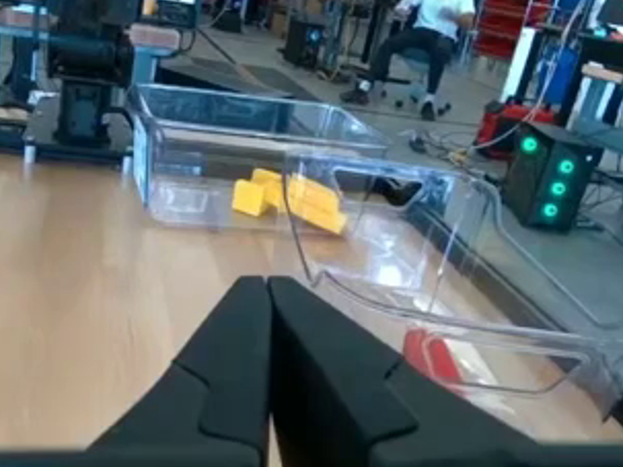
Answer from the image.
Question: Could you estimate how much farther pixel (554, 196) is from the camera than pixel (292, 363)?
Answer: About 3.43 m

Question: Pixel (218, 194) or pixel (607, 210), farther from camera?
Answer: Pixel (607, 210)

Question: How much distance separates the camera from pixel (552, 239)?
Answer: About 3.43 m

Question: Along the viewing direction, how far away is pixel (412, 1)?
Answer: About 4.98 m

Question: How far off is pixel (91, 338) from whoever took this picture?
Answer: About 0.41 m

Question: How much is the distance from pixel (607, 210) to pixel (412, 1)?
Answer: About 2.10 m

